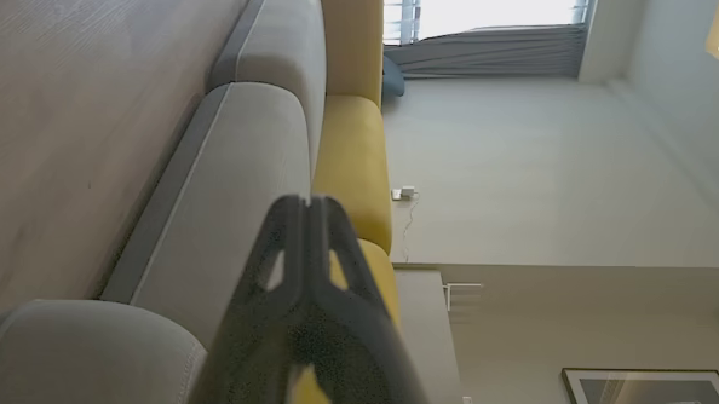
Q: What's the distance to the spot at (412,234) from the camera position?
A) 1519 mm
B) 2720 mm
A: B
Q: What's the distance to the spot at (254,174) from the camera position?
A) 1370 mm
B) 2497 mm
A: A
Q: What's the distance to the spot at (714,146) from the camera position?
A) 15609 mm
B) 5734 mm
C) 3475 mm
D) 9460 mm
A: C
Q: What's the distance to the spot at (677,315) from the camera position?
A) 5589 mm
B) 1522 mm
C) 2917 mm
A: C
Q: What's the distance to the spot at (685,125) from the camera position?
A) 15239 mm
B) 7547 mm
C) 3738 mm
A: C
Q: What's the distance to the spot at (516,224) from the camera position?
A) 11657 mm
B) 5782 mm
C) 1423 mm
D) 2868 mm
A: D
